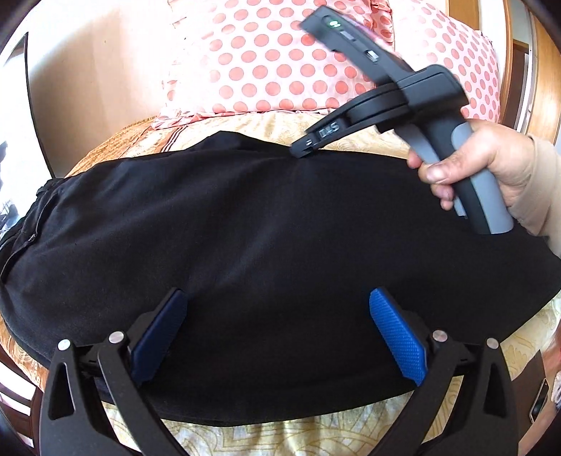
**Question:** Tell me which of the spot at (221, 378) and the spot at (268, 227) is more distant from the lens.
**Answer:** It would be the spot at (268, 227).

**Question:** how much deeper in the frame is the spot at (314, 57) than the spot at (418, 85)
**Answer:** 23 cm, approximately.

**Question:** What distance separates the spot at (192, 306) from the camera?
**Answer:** Depth: 10 cm.

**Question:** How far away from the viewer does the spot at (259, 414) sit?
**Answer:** Maybe 7 cm.

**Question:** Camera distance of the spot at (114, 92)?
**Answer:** It's roughly 40 cm from the lens.

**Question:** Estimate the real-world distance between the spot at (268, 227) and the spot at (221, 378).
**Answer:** approx 9 cm

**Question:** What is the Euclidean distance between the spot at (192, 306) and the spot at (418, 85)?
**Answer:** Just about 17 cm.

